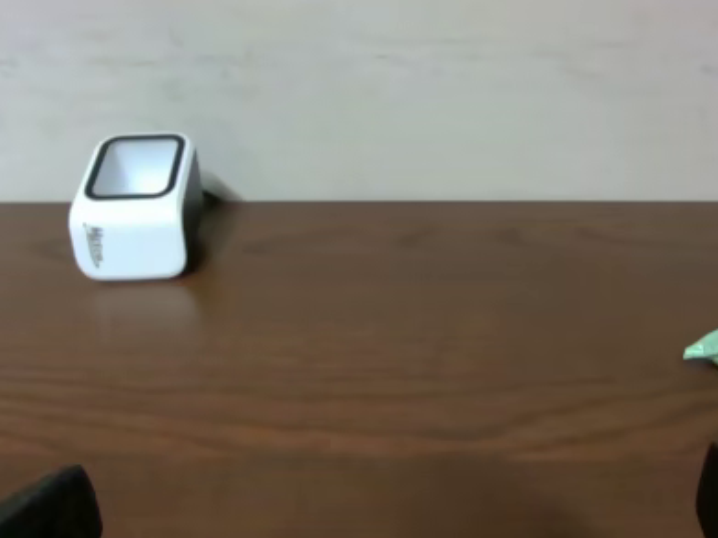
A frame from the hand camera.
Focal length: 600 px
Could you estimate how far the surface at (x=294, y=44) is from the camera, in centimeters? 52.6 cm
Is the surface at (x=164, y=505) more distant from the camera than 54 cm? no
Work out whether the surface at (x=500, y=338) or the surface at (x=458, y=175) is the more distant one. the surface at (x=458, y=175)
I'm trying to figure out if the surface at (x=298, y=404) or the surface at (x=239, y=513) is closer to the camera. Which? the surface at (x=239, y=513)
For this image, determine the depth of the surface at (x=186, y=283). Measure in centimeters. 48.8 cm
